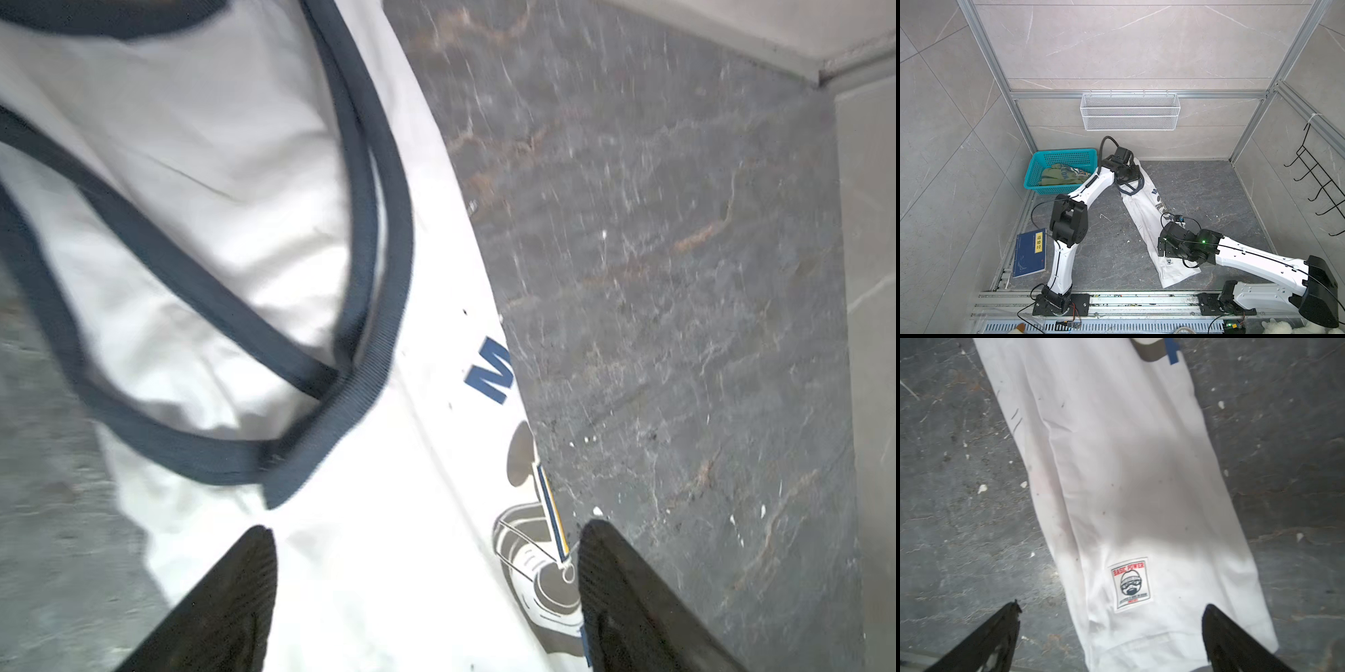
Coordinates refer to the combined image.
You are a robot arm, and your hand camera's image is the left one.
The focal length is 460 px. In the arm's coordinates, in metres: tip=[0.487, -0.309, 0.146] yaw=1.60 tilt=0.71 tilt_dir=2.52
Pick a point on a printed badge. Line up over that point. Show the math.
Printed badge: pixel (535, 563)
Going straight down, the gripper lands at: (294, 439)
Offset right in the image ≈ 0.150 m
Offset up in the image ≈ -0.086 m
Image right, in the arm's axes = (cos(yaw), sin(yaw)) = (cos(1.60), sin(1.60)) = (-0.029, 1.000)
Image up, in the arm's axes = (-sin(yaw), cos(yaw)) = (-1.000, -0.029)
Move = offset right * image right + offset up * image up = 0.150 * (-0.029, 1.000) + (-0.086) * (-1.000, -0.029) = (0.082, 0.152) m
New position = tip + move = (0.487, -0.309) + (0.082, 0.152) = (0.569, -0.157) m
Length of the move = sqrt(0.082^2 + 0.152^2) = 0.173 m
Lined up already (within 0.02 m)? 0.173 >= 0.02, so no
